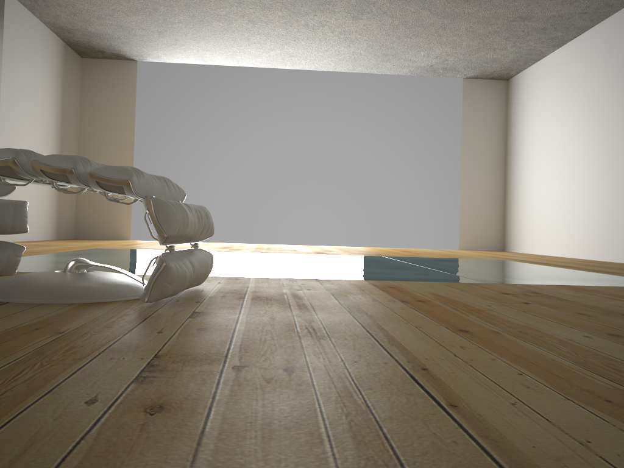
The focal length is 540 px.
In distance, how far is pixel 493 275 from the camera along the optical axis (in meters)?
3.04

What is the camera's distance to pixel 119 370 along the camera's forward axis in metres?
0.83

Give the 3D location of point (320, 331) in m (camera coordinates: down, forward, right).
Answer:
(0.25, 1.20, 0.02)

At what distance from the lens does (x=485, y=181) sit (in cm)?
770

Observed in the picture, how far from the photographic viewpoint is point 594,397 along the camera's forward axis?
768 mm

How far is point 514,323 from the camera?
1.39 m

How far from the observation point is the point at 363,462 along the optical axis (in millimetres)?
529

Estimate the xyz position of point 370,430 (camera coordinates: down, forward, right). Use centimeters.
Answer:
(24, 61, 7)

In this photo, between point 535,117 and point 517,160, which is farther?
point 517,160

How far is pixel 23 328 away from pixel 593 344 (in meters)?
1.20

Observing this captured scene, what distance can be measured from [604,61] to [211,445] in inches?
240

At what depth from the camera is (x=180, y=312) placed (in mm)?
1394

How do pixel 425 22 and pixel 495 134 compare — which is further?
pixel 495 134

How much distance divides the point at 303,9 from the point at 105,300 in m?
4.60

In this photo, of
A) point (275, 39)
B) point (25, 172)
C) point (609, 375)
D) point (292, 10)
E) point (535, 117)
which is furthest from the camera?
point (535, 117)

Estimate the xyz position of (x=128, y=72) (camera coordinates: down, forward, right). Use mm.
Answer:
(-1984, 7360, -2503)

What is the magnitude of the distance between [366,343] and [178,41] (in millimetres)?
6212

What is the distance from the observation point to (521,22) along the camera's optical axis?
564 centimetres

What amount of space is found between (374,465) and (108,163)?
7.43m

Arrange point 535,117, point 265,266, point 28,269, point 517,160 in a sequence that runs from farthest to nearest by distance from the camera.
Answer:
1. point 517,160
2. point 535,117
3. point 265,266
4. point 28,269

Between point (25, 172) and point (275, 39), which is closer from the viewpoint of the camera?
point (25, 172)

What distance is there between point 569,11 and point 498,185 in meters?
2.88

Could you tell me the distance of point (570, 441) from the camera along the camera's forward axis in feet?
1.97
